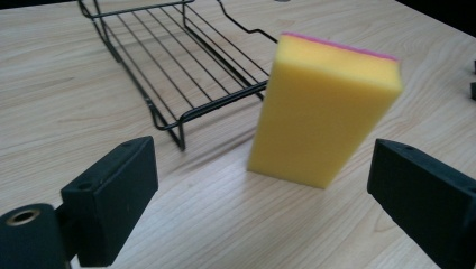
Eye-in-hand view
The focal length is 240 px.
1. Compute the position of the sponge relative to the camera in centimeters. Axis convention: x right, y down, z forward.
(5.2, -2.5, 13.1)
